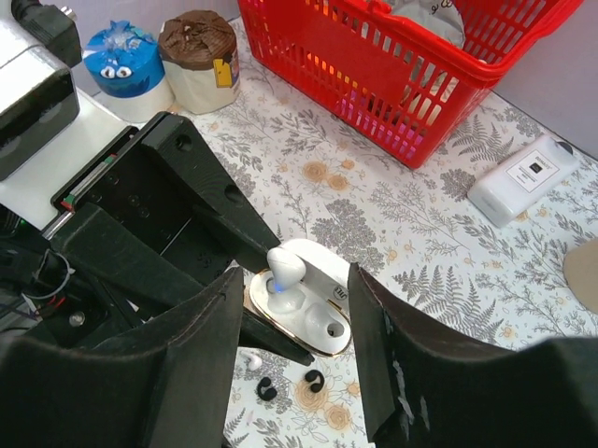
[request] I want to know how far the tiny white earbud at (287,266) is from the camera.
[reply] 16.0 cm.
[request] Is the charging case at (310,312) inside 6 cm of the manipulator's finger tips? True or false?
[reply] True.
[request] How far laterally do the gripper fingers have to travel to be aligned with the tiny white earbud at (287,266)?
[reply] 0.4 cm to the left.
